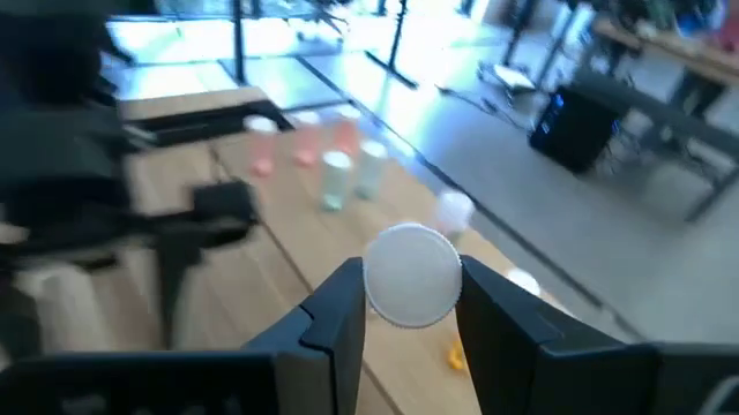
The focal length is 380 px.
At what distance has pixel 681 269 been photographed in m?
2.031

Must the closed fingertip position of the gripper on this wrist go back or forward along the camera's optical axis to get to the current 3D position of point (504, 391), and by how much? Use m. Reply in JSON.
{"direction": "back", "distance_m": 0.038}

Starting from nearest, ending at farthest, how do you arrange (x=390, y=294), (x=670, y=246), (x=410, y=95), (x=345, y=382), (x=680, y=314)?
(x=345, y=382)
(x=390, y=294)
(x=680, y=314)
(x=670, y=246)
(x=410, y=95)

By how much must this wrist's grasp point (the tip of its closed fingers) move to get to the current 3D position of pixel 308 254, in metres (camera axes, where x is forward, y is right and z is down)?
(0.240, -0.074, 0.024)

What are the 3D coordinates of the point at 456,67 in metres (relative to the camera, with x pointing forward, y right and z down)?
(3.610, 0.769, -1.362)

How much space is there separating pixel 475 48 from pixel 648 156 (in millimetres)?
2118

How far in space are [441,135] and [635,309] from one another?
152.4 cm

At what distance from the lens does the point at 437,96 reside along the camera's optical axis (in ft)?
10.155

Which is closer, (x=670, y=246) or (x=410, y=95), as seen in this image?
(x=670, y=246)

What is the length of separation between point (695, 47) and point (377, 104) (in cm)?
197.4

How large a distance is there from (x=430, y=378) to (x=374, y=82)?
117.94 inches

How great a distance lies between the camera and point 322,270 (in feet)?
1.109

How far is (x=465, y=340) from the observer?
0.299 ft

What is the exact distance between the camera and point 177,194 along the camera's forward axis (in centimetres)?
57.3

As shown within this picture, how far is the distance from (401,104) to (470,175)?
89.8 cm

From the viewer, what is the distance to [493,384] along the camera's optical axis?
7.6 cm

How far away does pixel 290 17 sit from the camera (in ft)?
11.457

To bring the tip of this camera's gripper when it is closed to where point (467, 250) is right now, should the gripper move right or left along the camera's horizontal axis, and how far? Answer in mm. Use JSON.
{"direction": "right", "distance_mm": 83}

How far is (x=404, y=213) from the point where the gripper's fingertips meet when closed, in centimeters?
30.7

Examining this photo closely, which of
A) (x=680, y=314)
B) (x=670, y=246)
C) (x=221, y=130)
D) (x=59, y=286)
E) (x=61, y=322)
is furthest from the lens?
(x=670, y=246)

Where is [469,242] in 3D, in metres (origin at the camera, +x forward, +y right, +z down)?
(0.402, 0.099, 0.037)

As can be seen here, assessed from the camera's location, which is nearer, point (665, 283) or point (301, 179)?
point (301, 179)

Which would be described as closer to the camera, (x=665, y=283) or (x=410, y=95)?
(x=665, y=283)

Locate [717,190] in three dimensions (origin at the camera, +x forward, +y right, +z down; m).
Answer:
(2.263, 2.080, -0.106)

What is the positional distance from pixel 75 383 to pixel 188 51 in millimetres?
3269

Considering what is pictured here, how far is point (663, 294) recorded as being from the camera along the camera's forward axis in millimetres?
1854

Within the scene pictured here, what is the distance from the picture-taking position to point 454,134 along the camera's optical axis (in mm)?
2664
